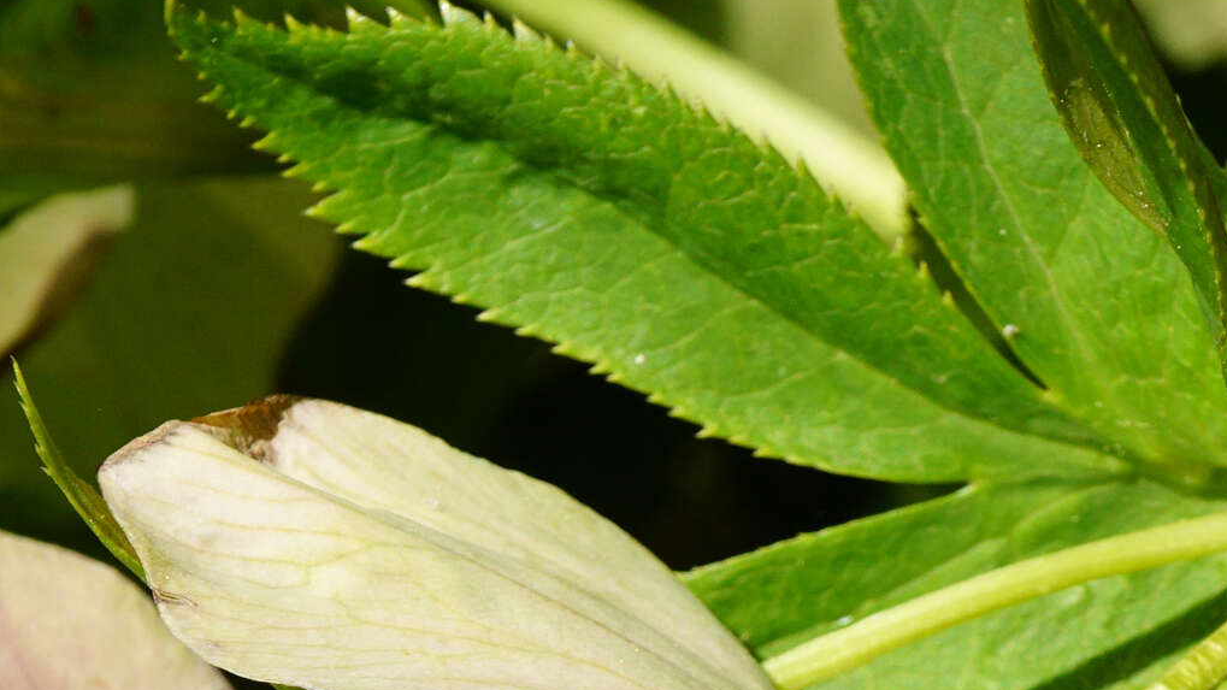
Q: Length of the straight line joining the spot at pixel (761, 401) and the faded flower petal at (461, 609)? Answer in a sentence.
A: distance from the spot at pixel (761, 401) to the faded flower petal at (461, 609) is roughly 3.4 centimetres
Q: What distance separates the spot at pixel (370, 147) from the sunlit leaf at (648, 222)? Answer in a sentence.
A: A string stretched from the spot at pixel (370, 147) to the sunlit leaf at (648, 222) would measure 1.4 centimetres.
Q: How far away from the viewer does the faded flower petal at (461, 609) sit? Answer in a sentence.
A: Relative to the camera, the faded flower petal at (461, 609) sits at a depth of 15.1 centimetres.
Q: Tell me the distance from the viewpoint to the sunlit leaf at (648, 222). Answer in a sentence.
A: The range from the camera to the sunlit leaf at (648, 222) is 17.9 centimetres.
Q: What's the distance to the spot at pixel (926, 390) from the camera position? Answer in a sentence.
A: The image puts the spot at pixel (926, 390) at a depth of 17.8 centimetres.
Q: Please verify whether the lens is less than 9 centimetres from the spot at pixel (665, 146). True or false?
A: False
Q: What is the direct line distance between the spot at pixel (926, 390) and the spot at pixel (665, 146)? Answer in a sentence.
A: The vector from the spot at pixel (926, 390) to the spot at pixel (665, 146) has a length of 1.7 centimetres.
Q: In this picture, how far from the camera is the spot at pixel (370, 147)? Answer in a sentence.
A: The distance between the lens and the spot at pixel (370, 147) is 17.8 centimetres.
